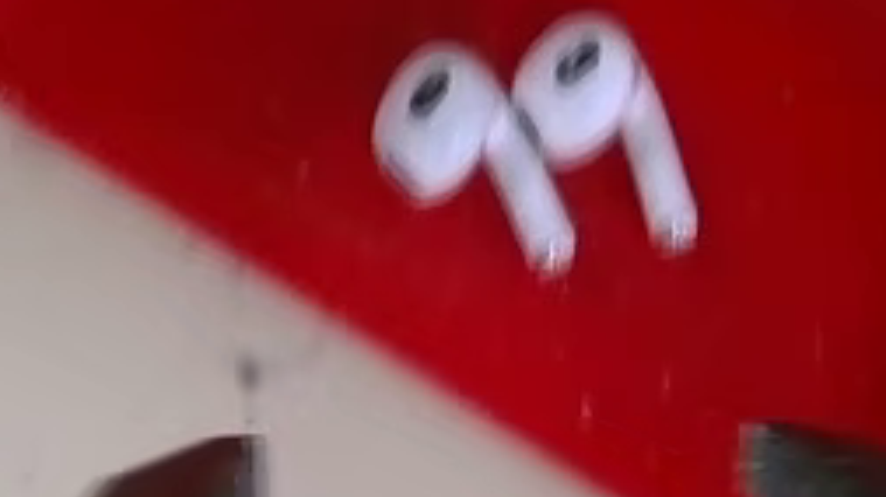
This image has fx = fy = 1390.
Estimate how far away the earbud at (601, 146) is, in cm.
22.3
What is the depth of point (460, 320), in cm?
20.6
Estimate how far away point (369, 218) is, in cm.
20.6
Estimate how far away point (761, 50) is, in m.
0.217
